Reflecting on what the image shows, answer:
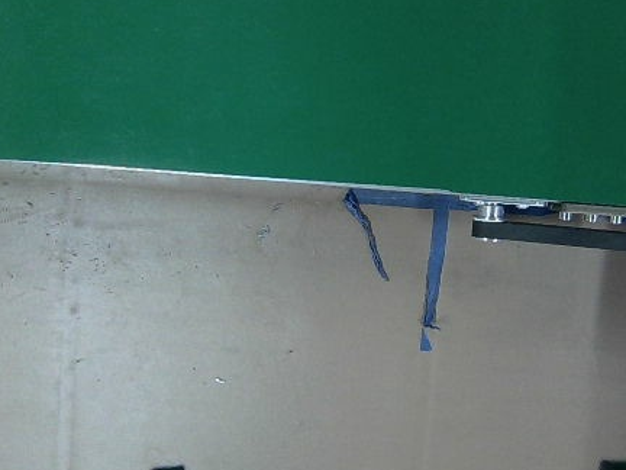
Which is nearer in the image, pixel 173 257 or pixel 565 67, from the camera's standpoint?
pixel 565 67

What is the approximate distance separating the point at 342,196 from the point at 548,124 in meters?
0.143

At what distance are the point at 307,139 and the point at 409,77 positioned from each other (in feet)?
0.217

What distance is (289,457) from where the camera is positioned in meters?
0.472

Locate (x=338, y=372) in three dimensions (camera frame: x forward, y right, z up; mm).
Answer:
(464, 18, -94)

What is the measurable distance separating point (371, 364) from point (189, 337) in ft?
0.418

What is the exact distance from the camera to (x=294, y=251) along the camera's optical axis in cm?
45.8

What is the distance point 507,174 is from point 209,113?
0.560 ft

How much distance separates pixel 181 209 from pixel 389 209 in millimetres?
140

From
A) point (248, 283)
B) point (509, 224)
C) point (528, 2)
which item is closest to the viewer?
point (528, 2)

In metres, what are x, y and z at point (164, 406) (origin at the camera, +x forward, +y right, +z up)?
(0.475, -0.103, -0.120)

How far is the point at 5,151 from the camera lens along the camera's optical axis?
0.389m

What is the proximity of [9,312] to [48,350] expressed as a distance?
37mm

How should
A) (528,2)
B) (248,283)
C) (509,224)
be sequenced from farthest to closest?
(248,283)
(509,224)
(528,2)

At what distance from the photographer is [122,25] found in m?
0.381

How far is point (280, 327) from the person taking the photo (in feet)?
1.521

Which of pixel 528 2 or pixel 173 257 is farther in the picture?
pixel 173 257

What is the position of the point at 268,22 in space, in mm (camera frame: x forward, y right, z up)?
(375, -24, 118)

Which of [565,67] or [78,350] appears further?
[78,350]

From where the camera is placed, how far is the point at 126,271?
0.467 m

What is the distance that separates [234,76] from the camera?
1.243ft

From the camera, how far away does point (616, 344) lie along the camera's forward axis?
1.471 feet

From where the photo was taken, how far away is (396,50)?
14.63 inches
